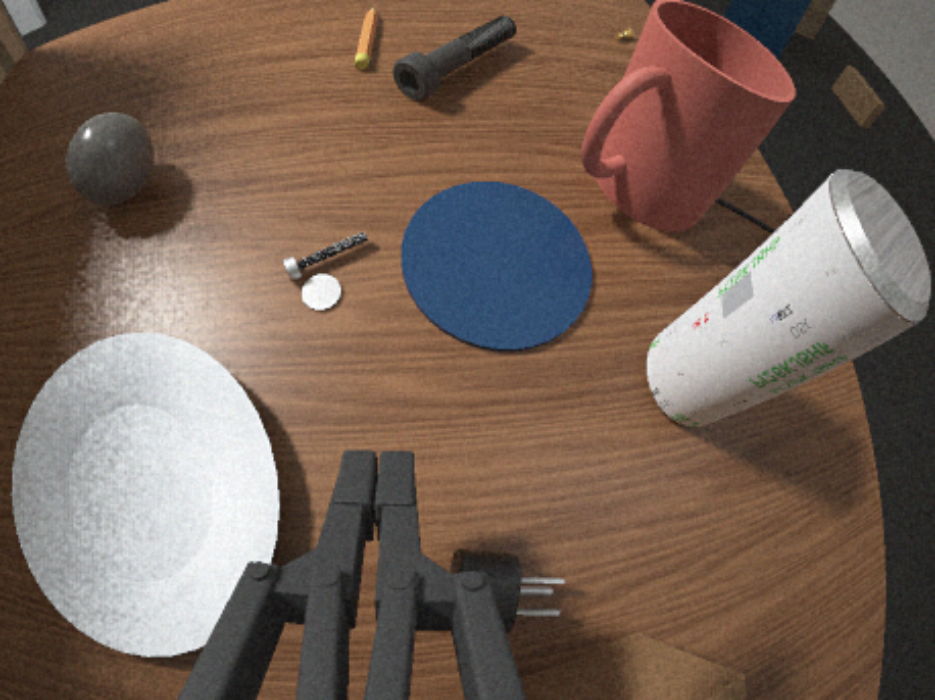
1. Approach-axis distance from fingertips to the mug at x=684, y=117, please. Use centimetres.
8.5 centimetres
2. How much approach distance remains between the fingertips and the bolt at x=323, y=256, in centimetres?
10.4 centimetres
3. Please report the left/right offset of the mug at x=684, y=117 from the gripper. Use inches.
Right 5.3 inches
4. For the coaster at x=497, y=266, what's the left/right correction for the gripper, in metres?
Right 0.050 metres
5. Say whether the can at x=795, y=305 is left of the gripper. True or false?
False
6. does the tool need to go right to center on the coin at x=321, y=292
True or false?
False
